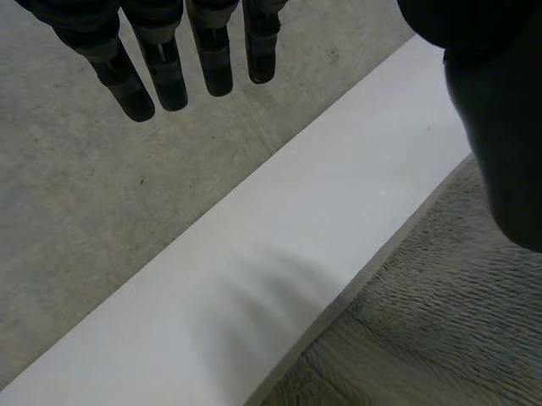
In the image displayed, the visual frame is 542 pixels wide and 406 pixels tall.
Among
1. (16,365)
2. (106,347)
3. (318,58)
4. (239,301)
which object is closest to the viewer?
(239,301)

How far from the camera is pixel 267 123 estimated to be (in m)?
0.578

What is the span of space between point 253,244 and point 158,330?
13.2cm

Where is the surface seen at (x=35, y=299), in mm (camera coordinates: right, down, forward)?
(-315, 125, 440)

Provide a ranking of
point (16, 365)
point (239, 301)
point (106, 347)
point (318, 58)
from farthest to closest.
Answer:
point (318, 58)
point (16, 365)
point (106, 347)
point (239, 301)

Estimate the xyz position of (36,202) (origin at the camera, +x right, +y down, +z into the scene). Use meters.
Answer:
(-0.306, -0.004, 0.428)

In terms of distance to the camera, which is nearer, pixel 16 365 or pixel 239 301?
pixel 239 301

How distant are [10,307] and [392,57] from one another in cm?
77.3

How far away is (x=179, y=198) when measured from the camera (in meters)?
0.518

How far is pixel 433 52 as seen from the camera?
56.6 cm

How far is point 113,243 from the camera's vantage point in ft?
1.571

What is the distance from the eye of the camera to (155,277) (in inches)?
17.62

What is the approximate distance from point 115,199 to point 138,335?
0.681 ft

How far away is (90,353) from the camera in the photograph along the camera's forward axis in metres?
0.377

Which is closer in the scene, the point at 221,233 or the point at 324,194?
the point at 324,194

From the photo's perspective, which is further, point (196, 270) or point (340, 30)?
point (340, 30)

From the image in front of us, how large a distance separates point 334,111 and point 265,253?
1.182ft

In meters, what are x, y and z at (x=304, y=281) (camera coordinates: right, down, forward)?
(0.027, 0.062, 0.275)

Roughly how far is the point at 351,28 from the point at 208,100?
334 millimetres

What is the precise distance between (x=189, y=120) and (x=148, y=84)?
0.075m

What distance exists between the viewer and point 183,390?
0.827ft

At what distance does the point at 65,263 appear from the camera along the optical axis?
1.484 feet

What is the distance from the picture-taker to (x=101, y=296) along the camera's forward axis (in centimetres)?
47.8
